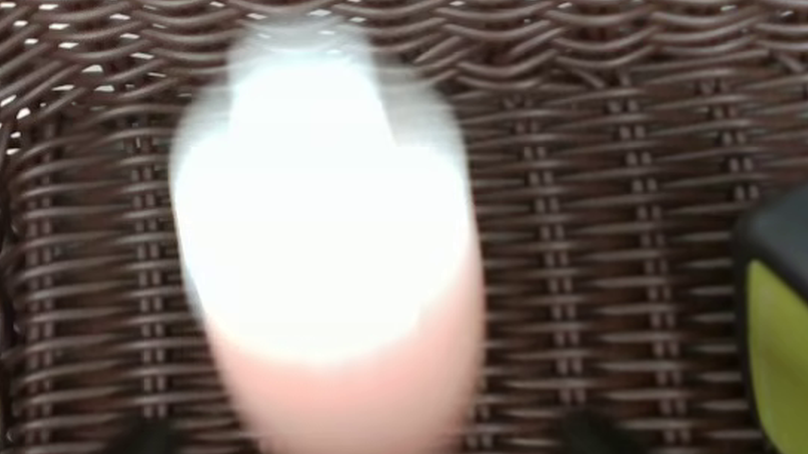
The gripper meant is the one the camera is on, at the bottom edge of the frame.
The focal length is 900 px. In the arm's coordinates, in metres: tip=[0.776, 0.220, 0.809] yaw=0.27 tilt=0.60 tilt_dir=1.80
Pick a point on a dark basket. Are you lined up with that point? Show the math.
Dark basket: at (606, 14)
Going straight down, the gripper lands at: (347, 425)
Offset right in the picture ≈ 0.055 m
Offset up in the picture ≈ 0.086 m
Picture right, in the arm's axes = (cos(yaw), sin(yaw)) = (cos(0.27), sin(0.27)) = (0.964, 0.267)
Picture up, in the arm's axes = (-sin(yaw), cos(yaw)) = (-0.267, 0.964)
Move = offset right × picture right + offset up × picture up = 0.055 × (0.964, 0.267) + 0.086 × (-0.267, 0.964) = (0.030, 0.098) m
Target = tip + move = (0.776, 0.220) + (0.030, 0.098) = (0.806, 0.318) m
Length of the move = √(0.030² + 0.098²) = 0.102 m
Lined up (within 0.02 m)? 0.102 ≥ 0.02, so no
